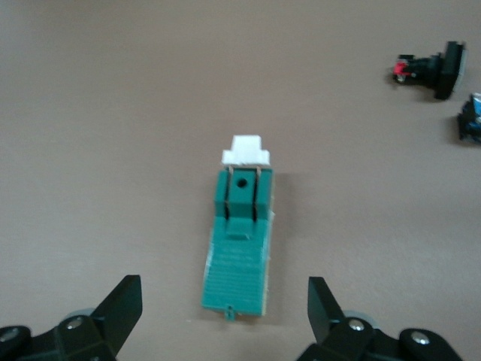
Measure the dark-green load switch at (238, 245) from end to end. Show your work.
True span ≈ 14.1 cm
Edges: (232, 320), (249, 136)
Span in the image = √((249 - 232)² + (320 - 136)²) = 185 px
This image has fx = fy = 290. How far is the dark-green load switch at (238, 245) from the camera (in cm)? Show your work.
Depth = focal length · true span / span in the image = 290 · 14.1 / 185 = 22.1 cm
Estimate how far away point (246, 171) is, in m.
0.23
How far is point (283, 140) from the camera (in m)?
0.30
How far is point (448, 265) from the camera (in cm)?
22.5
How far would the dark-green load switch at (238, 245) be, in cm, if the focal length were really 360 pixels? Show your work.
Depth = focal length · true span / span in the image = 360 · 14.1 / 185 = 27.4 cm
